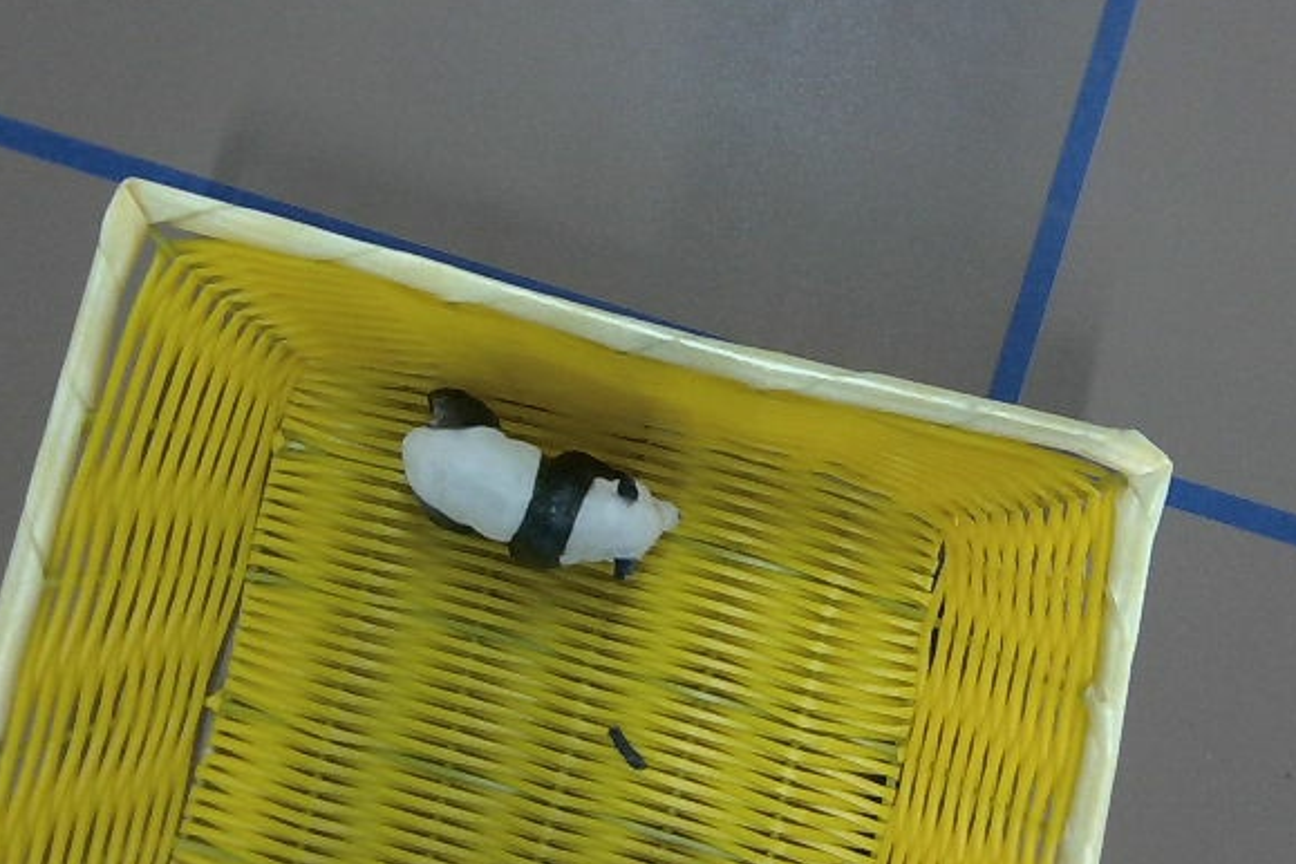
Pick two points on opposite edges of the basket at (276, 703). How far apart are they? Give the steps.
Real size: about 28.9 cm
Edge pixels: (14, 549), (1101, 825)
Apparent size = sqrt((1101 - 14)^2 + (825 - 549)^2) = 1121 px
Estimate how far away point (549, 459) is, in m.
0.299
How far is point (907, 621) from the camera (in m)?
0.323
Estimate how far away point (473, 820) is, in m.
0.323
